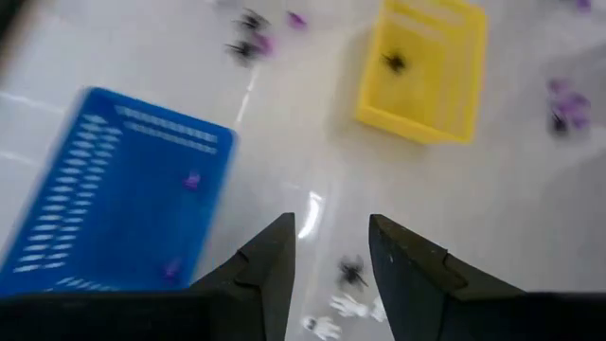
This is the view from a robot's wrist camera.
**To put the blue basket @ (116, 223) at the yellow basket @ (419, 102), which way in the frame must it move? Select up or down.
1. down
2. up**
2

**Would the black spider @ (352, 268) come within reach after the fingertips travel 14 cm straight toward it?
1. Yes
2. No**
2

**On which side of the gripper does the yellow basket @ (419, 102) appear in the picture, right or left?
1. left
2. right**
2

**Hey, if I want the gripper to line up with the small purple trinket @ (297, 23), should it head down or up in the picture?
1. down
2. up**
2

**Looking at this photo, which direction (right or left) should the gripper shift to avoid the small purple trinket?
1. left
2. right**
2

